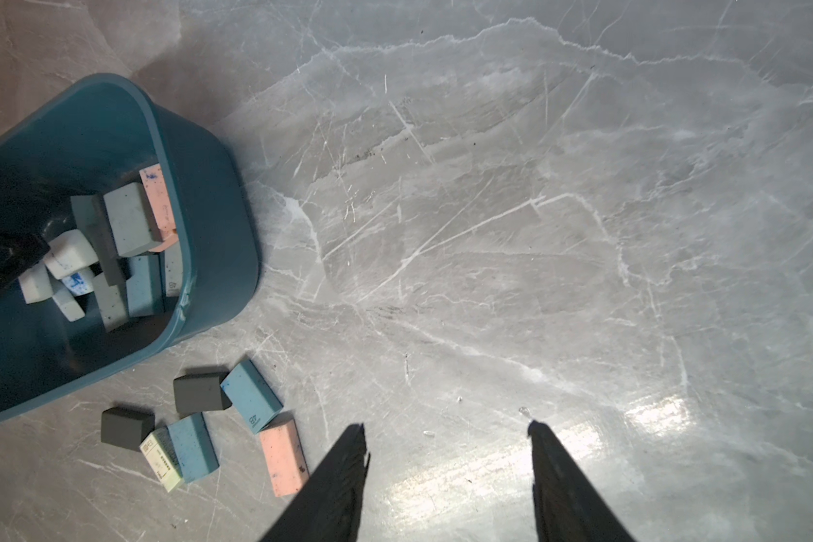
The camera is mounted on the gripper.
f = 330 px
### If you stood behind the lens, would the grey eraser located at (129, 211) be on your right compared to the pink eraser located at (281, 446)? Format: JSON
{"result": "no"}

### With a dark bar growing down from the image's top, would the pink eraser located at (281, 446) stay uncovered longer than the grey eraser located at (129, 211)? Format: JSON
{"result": "yes"}

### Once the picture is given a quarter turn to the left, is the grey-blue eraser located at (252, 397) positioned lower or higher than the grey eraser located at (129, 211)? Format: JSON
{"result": "higher"}

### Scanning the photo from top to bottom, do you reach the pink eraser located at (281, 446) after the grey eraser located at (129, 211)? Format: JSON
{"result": "yes"}

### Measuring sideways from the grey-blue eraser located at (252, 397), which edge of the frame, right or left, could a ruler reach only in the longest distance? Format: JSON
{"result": "right"}

